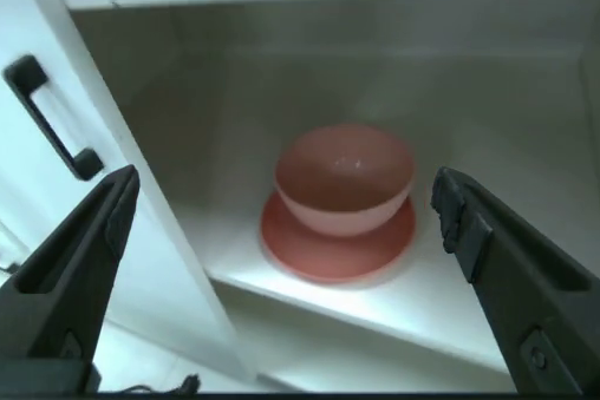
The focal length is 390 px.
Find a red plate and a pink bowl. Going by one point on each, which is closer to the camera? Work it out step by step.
Red plate: at (327, 258), depth ≈ 37.2 cm
Pink bowl: at (346, 165), depth ≈ 42.5 cm
Compare the depths: 37.2 < 42.5
Closer: red plate
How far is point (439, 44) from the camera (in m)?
0.596
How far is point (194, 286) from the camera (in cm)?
40.2
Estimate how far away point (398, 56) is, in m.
0.608
